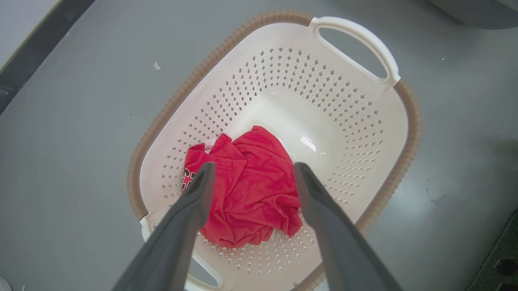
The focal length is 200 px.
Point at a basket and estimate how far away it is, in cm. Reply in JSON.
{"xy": [409, 133], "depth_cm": 19.0}
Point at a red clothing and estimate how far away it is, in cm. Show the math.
Pixel: (250, 190)
Opposite edges: (228, 136), (254, 244)
Apparent size = √((254 − 228)² + (244 − 136)²) = 111 px
Real size ≈ 16.8 cm
Distance = focal length × real size ÷ apparent size = 200 × 16.8 ÷ 111 = 30.3 cm
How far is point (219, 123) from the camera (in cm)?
32.6
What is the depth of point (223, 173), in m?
0.294
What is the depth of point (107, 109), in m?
0.382
